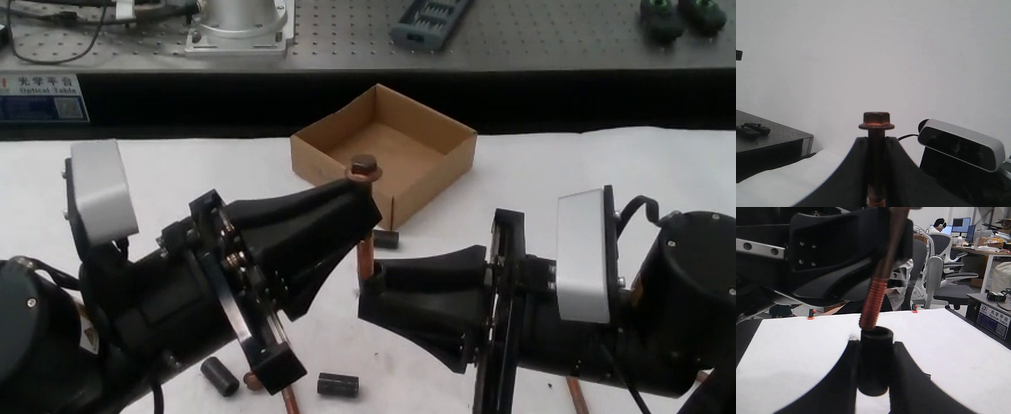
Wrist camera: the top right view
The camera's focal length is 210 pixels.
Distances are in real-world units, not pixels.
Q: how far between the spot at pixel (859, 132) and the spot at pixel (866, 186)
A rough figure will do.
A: 27 inches
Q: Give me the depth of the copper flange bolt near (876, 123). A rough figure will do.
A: 4 inches
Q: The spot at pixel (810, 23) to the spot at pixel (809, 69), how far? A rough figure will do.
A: 7 inches
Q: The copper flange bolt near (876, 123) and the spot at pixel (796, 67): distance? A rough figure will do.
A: 33 inches
